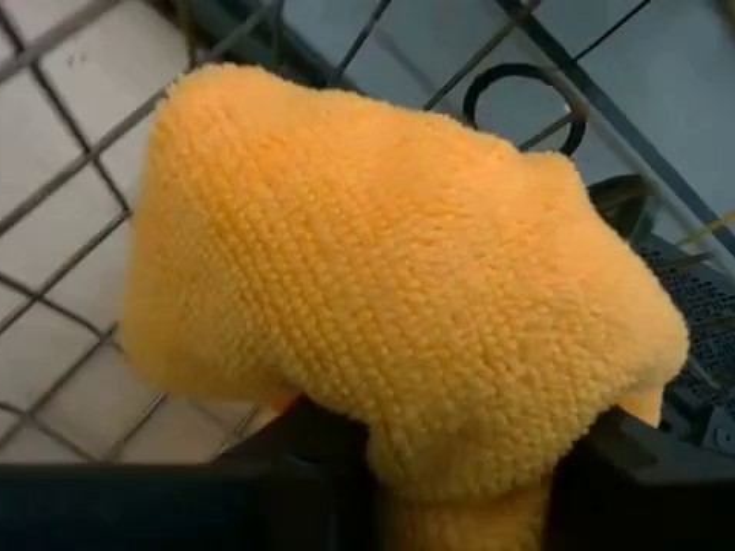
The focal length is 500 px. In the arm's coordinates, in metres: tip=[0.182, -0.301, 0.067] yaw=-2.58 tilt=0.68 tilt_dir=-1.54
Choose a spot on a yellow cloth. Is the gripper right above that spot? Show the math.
Yellow cloth: at (385, 268)
Going straight down, the gripper lands at: (445, 362)
Error right in the picture ≈ -0.027 m
Error up in the picture ≈ 0.011 m
Picture right, in the arm's axes = (cos(yaw), sin(yaw)) = (cos(-2.58), sin(-2.58)) = (-0.846, -0.533)
Picture up, in the arm's axes = (-sin(yaw), cos(yaw)) = (0.533, -0.846)
Move = error right * picture right + error up * picture up = -0.027 * (-0.846, -0.533) + 0.011 * (0.533, -0.846) = (0.029, 0.005) m
Target = tip + move = (0.182, -0.301) + (0.029, 0.005) = (0.211, -0.296) m
Length of the move = sqrt(0.029^2 + 0.005^2) = 0.029 m
Lined up (within 0.02 m)? 0.029 >= 0.02, so no
